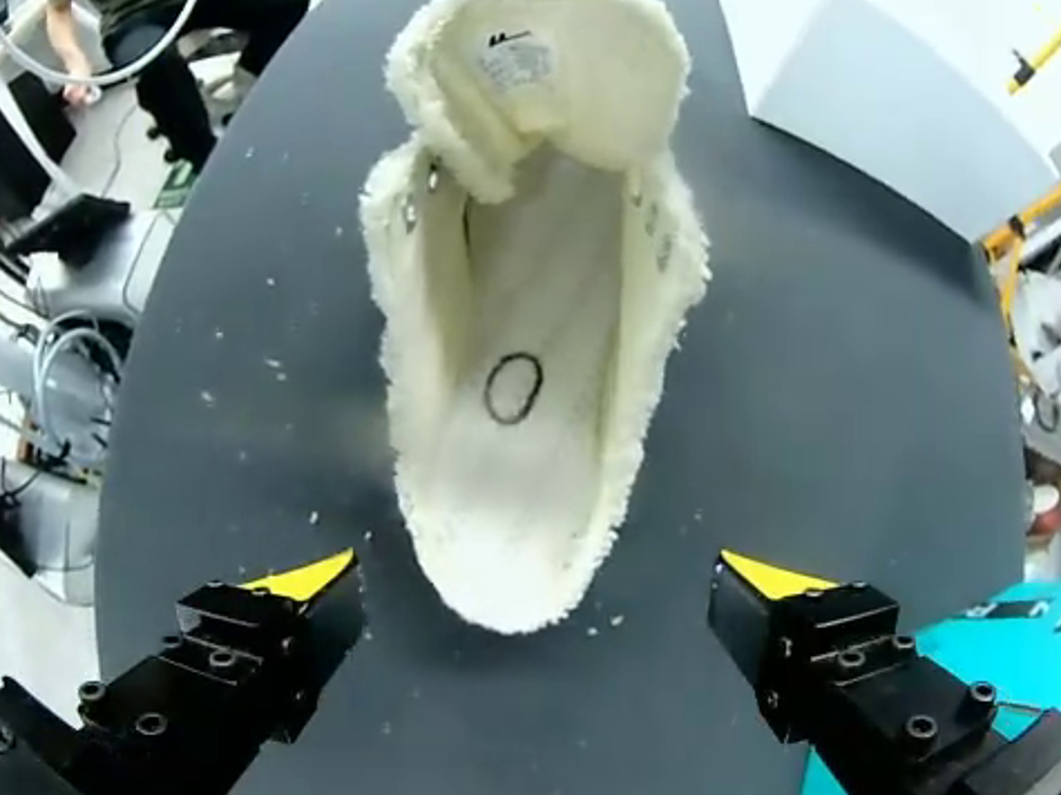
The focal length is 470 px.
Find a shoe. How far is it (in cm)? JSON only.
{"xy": [537, 248], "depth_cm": 21.7}
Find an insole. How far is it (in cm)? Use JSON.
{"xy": [512, 483], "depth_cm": 18.3}
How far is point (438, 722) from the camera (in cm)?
16.3
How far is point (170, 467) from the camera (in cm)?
17.2
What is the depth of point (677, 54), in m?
0.101
